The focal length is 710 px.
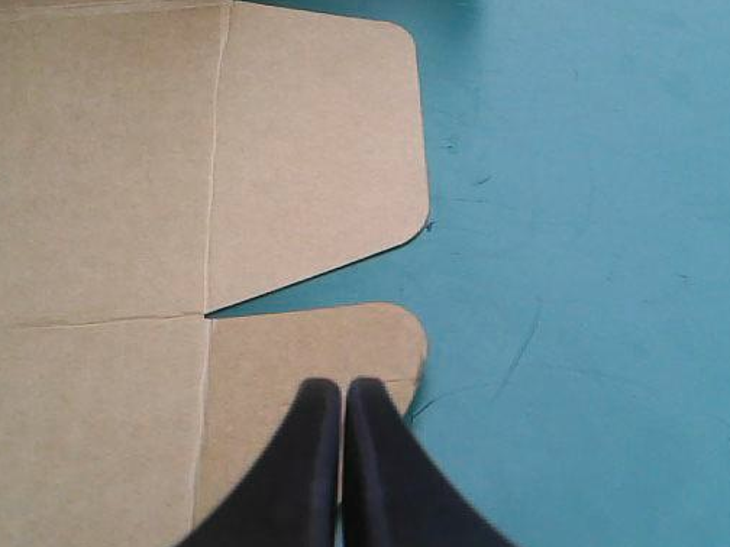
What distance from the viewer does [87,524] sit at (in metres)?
0.262

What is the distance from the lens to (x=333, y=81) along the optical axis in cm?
33.9

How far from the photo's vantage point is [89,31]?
36.0 cm

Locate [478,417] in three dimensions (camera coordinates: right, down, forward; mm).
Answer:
(42, 53, 271)

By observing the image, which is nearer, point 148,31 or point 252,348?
point 252,348

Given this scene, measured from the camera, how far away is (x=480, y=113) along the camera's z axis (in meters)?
0.330

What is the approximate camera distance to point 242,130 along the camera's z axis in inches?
12.96

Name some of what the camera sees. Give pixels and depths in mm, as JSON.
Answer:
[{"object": "box", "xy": [45, 143], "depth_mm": 333}]

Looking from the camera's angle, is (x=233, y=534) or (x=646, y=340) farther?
(x=646, y=340)

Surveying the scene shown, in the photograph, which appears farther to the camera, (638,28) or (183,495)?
(638,28)

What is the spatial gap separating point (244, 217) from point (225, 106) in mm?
63

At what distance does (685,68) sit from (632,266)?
0.355 ft

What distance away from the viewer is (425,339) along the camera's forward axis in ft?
0.937

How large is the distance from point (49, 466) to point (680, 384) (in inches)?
9.36

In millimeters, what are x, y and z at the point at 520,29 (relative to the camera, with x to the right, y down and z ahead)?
(76, -120, 350)

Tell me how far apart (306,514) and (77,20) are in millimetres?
355

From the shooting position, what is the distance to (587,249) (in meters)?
0.299

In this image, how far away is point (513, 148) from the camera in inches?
12.65
